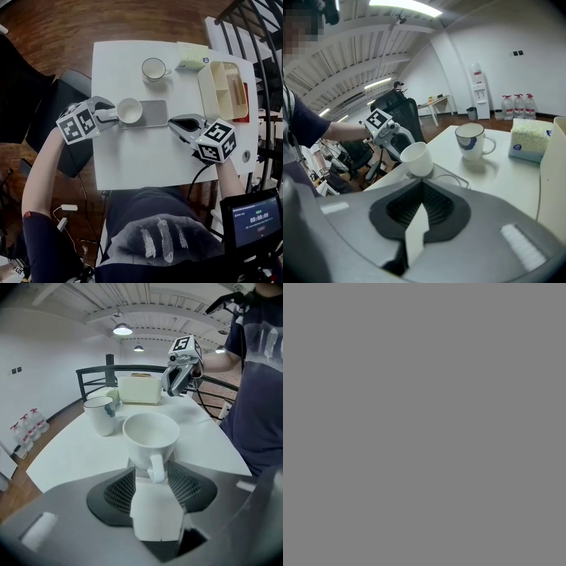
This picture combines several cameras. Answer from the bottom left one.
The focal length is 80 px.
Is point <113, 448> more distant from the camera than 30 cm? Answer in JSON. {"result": false}
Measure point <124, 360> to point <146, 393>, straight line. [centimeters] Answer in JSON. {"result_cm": 520.4}
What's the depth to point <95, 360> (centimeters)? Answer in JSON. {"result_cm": 244.3}
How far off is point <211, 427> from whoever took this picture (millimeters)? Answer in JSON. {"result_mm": 271}
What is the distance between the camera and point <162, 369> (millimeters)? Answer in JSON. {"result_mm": 854}
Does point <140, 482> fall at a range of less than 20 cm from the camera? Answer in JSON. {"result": true}
